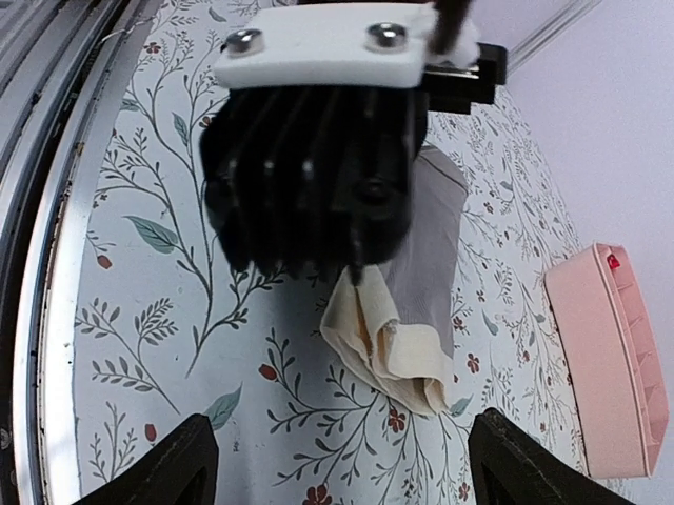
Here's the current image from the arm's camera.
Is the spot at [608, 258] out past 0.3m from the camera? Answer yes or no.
Yes.
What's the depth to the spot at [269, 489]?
The estimated depth of the spot at [269, 489] from the camera is 0.153m.
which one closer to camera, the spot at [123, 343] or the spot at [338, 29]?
In the depth comparison of the spot at [123, 343] and the spot at [338, 29], the closer one is the spot at [338, 29].
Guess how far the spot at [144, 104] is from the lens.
The camera sees the spot at [144, 104] at a depth of 0.204m.
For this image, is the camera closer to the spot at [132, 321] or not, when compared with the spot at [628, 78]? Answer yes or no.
Yes.
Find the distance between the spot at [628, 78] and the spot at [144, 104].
Between the spot at [628, 78] and the spot at [144, 104], the distance is 0.768m.
